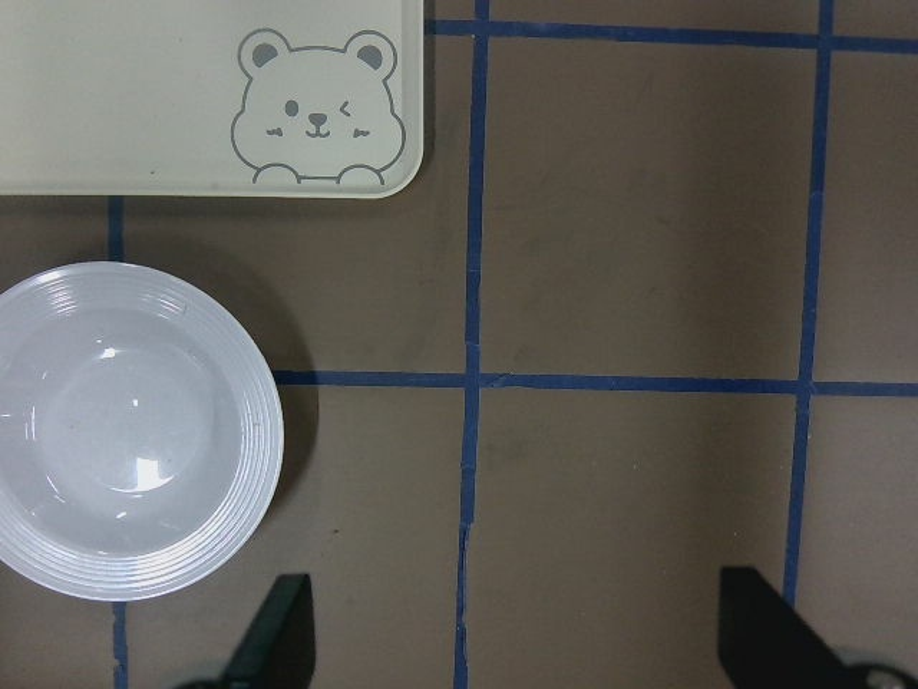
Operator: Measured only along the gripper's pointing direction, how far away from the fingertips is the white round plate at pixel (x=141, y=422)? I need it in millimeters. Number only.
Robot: 298
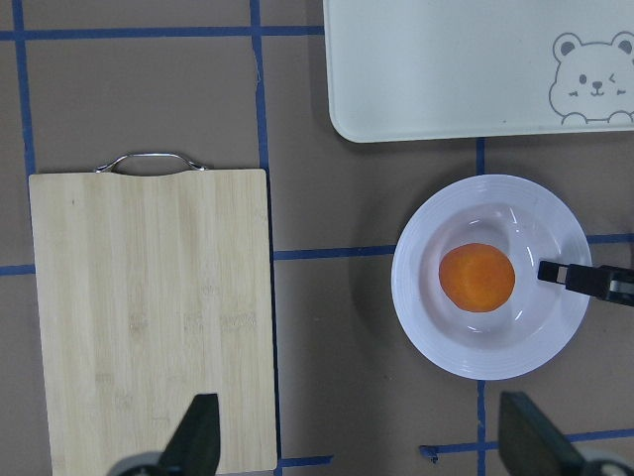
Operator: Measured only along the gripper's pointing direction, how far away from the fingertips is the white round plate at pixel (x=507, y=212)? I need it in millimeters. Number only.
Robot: 353
